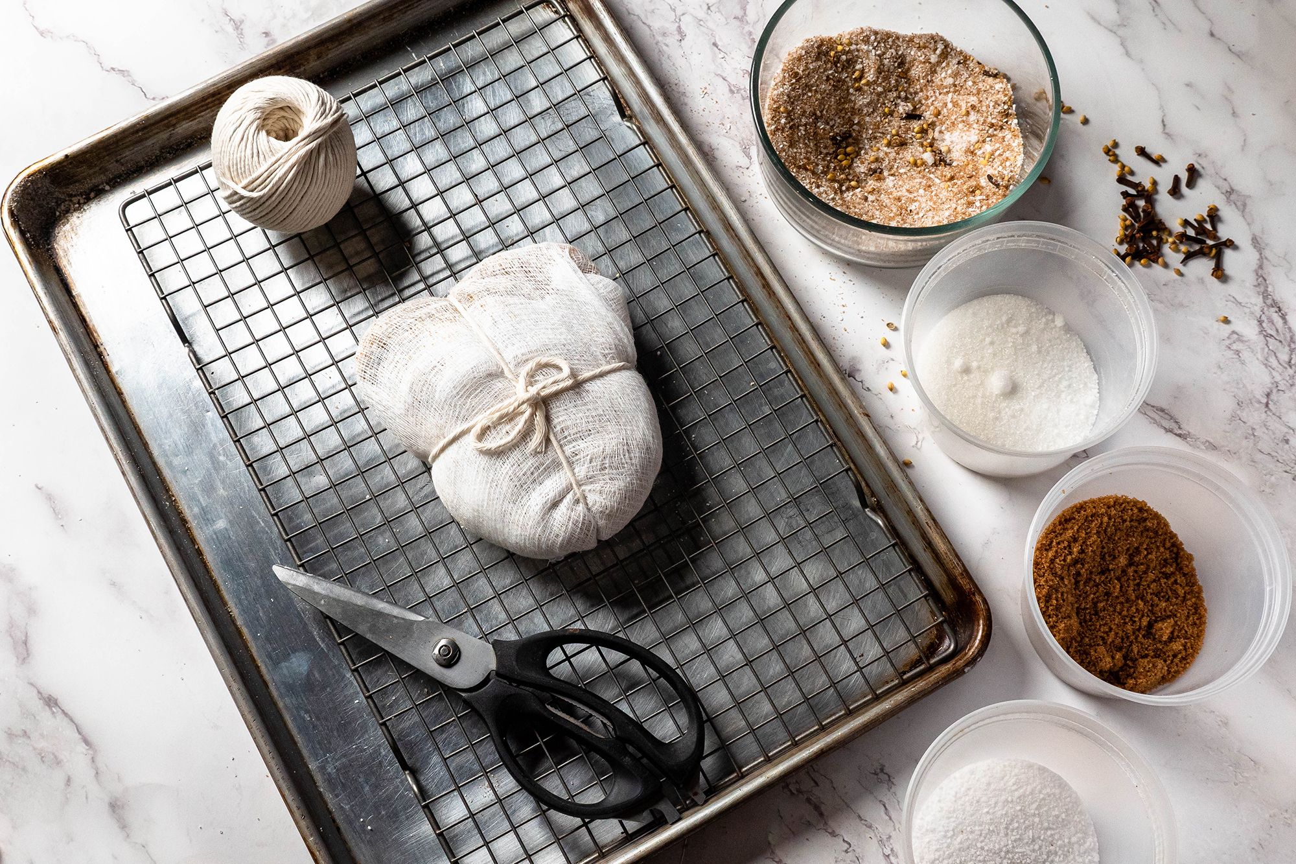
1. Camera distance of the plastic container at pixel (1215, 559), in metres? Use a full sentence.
From where the picture was taken, the plastic container at pixel (1215, 559) is about 0.534 meters away.
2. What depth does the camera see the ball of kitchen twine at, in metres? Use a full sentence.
The camera is separated from the ball of kitchen twine by 0.500 meters.
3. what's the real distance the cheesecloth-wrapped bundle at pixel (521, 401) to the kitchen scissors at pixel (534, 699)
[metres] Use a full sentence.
The 3D distance between the cheesecloth-wrapped bundle at pixel (521, 401) and the kitchen scissors at pixel (534, 699) comes to 0.123 meters.
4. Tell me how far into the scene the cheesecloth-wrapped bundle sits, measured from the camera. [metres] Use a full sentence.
The camera is separated from the cheesecloth-wrapped bundle by 0.482 meters.
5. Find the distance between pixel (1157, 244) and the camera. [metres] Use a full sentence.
Judging by eye, pixel (1157, 244) is 0.562 meters from the camera.
